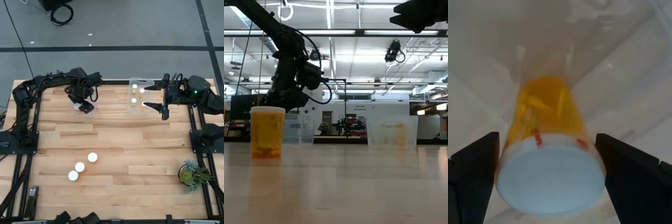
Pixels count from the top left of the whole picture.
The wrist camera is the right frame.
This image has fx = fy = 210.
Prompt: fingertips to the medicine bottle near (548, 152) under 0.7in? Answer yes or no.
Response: No.

